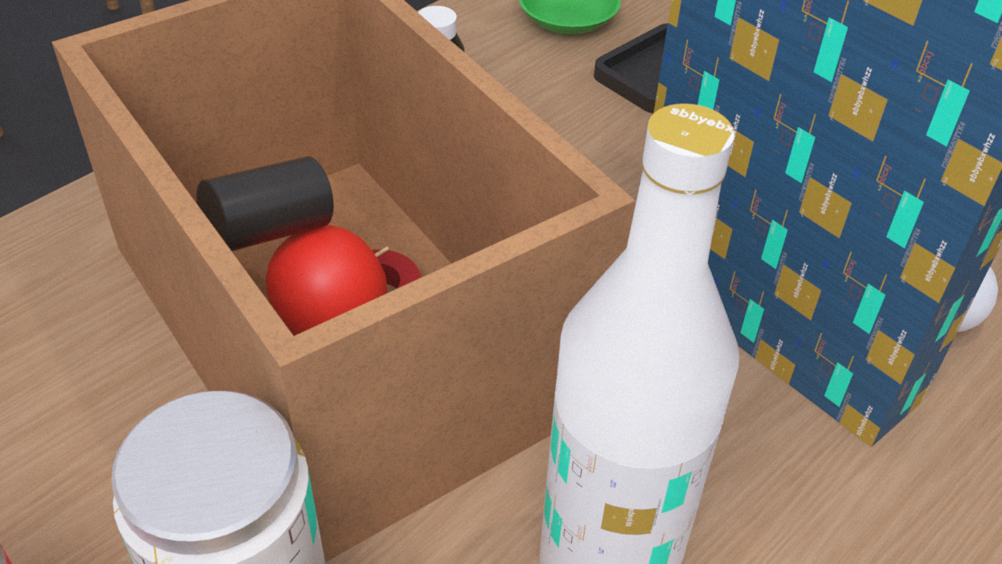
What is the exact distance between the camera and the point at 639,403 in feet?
1.393

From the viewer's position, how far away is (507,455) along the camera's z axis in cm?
63.1

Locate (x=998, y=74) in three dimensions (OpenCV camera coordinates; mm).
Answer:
(220, -92, 469)

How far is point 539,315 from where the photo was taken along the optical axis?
55.6cm

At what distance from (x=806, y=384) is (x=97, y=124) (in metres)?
0.454

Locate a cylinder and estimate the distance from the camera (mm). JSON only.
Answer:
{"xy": [267, 202], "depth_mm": 597}

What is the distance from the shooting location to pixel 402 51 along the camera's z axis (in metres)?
0.672

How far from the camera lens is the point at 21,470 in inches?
24.39

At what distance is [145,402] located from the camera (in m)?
0.656

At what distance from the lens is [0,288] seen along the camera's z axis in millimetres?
721

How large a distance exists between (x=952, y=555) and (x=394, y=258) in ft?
1.274

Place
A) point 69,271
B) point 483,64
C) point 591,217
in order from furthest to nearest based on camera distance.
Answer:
point 483,64
point 69,271
point 591,217

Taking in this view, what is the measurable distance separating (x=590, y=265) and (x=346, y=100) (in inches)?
11.66

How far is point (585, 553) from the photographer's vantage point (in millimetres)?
513

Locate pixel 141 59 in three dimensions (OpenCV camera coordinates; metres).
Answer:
(-0.222, -0.137, 0.656)

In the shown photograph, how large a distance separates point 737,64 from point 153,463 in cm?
36.6

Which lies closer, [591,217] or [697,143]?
[697,143]

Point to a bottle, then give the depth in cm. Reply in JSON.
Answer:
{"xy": [645, 366], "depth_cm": 41.8}

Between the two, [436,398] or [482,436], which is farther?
[482,436]
